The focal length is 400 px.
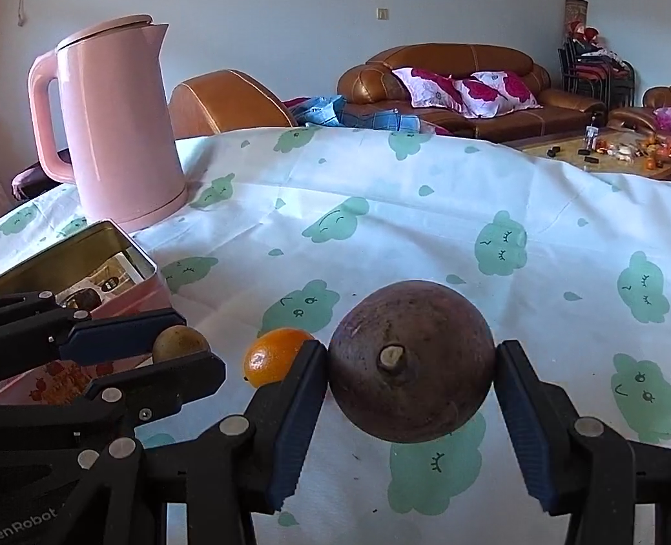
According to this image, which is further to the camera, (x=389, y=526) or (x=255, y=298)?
(x=255, y=298)

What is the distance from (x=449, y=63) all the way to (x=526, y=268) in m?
2.842

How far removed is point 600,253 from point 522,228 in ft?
0.229

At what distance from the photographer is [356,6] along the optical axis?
7.761 feet

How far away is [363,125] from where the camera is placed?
1503mm

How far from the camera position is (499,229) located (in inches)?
12.08

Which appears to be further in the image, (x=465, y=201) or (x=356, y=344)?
(x=465, y=201)

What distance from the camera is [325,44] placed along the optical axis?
2424 mm

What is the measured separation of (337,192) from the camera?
38.0 centimetres

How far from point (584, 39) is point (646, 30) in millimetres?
710

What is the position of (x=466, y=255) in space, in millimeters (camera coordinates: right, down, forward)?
(101, -13, 295)

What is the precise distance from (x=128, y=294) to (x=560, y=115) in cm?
309.1

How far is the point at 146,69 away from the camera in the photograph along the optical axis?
353 millimetres

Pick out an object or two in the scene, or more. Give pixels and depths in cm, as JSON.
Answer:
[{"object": "pink kettle", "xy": [112, 124], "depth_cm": 35.1}, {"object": "large round purple-brown fruit", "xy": [411, 361], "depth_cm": 9.8}]

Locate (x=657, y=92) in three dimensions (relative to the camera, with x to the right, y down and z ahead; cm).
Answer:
(284.1, -162.4, 241.4)

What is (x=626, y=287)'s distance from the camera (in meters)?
0.239

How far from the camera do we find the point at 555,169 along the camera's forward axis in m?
0.302

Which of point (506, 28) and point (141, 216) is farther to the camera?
point (506, 28)
